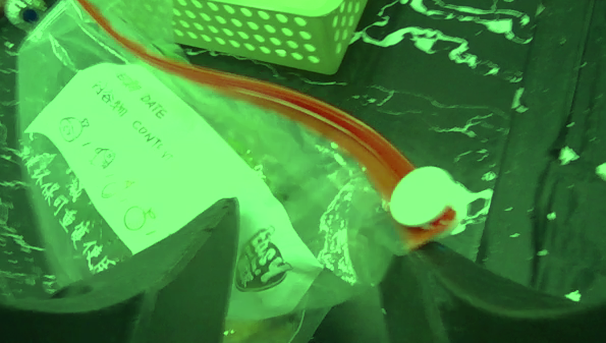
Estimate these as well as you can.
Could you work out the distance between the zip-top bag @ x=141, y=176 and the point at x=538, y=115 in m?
approx. 0.288 m
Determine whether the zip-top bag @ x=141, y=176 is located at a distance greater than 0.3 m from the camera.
nope
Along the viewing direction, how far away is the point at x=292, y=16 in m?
approx. 0.304 m
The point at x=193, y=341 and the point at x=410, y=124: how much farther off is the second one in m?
approx. 0.242 m
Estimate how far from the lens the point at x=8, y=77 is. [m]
approx. 0.454 m
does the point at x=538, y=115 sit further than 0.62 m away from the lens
nope
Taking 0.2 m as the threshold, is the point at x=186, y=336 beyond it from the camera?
nope
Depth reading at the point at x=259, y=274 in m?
approx. 0.134 m
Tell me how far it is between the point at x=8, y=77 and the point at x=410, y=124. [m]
approx. 0.411 m
